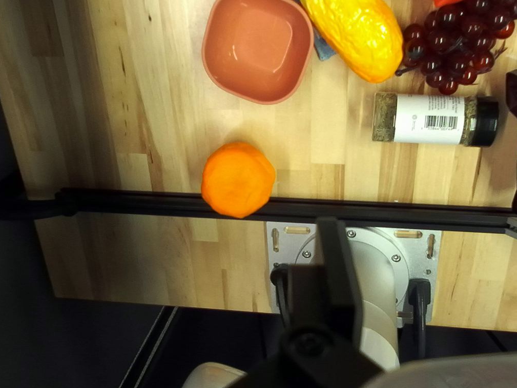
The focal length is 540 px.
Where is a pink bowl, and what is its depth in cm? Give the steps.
Position in the image: (260, 28)
Edge pixels: (206, 28), (307, 62)
Apparent size = sqrt((307 - 206)^2 + (62 - 28)^2) = 107 px
True size: about 9.5 cm
Depth = focal length * true size / apparent size = 540 * 9.5 / 107 = 47.9 cm
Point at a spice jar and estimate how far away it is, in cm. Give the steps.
Position in the image: (416, 119)
Edge pixels: (373, 116), (497, 123)
Apparent size = sqrt((497 - 373)^2 + (123 - 116)^2) = 124 px
True size: about 10.6 cm
Depth = focal length * true size / apparent size = 540 * 10.6 / 124 = 46.2 cm
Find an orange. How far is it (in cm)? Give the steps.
Position in the image: (239, 171)
Edge pixels: (227, 215), (248, 143)
Apparent size = sqrt((248 - 227)^2 + (215 - 143)^2) = 75 px
True size: about 7.2 cm
Depth = focal length * true size / apparent size = 540 * 7.2 / 75 = 51.8 cm
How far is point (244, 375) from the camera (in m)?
0.104
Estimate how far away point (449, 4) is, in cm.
43.7
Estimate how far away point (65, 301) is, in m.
0.773
